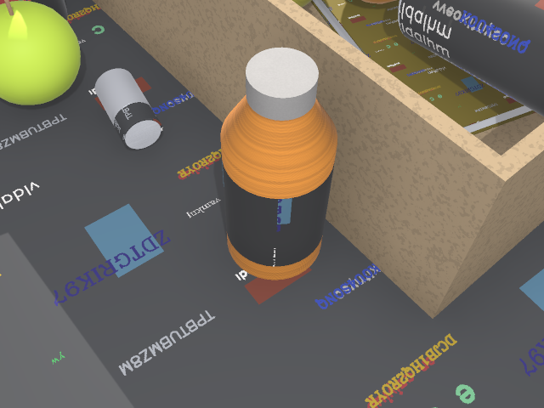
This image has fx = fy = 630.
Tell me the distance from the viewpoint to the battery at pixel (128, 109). ~38.5 centimetres.
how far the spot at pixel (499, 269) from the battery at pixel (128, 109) ~23.6 centimetres.
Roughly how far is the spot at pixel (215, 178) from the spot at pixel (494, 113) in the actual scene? ~18.1 centimetres.
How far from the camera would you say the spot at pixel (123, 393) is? ~31.0 centimetres.
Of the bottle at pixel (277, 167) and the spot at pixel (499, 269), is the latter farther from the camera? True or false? True.
